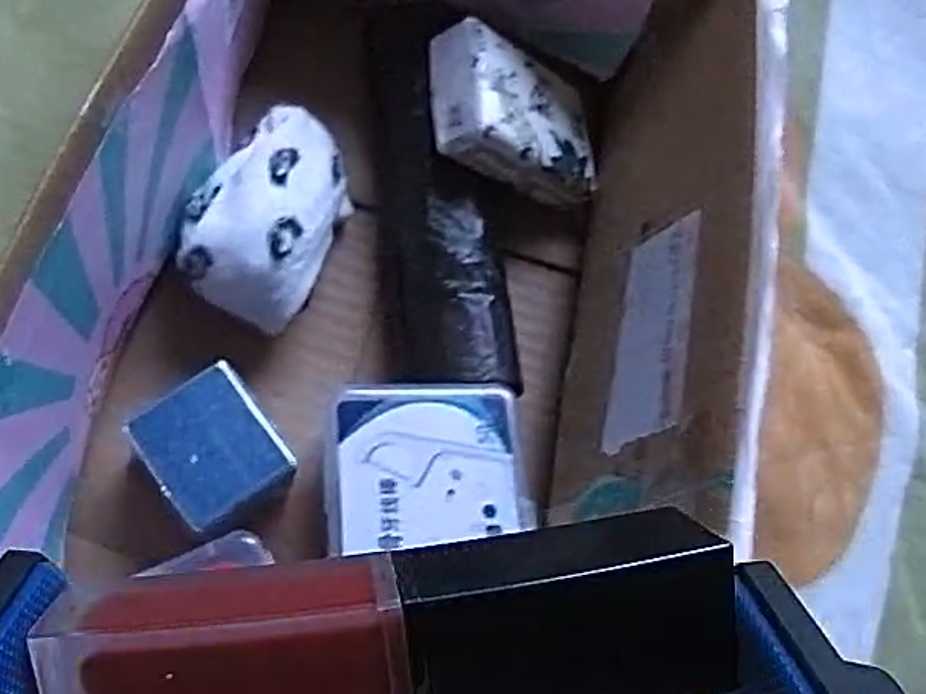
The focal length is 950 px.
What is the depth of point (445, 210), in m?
0.31
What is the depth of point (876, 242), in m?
0.36
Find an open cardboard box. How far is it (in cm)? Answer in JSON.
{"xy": [673, 240], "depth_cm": 26.6}
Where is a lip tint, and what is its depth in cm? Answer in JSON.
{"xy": [385, 670], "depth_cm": 10.4}
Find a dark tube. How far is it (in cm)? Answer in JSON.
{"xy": [439, 214], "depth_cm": 30.6}
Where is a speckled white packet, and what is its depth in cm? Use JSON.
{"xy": [511, 106], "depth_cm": 29.8}
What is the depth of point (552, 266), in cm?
33.2
